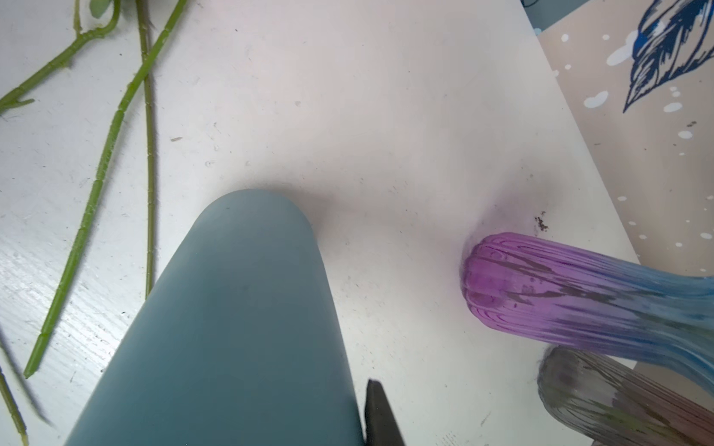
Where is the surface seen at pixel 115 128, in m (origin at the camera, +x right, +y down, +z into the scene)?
(-0.179, -0.066, 0.213)

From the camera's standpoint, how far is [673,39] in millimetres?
323

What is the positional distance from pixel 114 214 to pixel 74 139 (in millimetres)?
56

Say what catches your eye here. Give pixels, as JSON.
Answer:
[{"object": "blue cylindrical vase", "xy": [232, 333]}]

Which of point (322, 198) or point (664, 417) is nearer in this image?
point (322, 198)

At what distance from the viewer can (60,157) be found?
207 mm

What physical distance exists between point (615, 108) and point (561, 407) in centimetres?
38.2

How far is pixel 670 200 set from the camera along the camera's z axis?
16.68 inches

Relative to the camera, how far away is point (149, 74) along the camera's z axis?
227 millimetres

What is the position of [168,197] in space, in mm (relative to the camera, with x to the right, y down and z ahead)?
(-153, -20, 233)

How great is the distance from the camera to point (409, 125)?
1.044 ft

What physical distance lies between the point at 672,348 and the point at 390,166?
24.6 cm

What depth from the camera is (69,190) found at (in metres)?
0.209

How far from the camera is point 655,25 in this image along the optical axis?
326 mm

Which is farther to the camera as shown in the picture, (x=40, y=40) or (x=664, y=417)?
(x=664, y=417)

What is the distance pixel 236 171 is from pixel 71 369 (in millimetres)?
185

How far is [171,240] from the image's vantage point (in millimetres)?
234

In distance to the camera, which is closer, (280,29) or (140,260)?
(140,260)
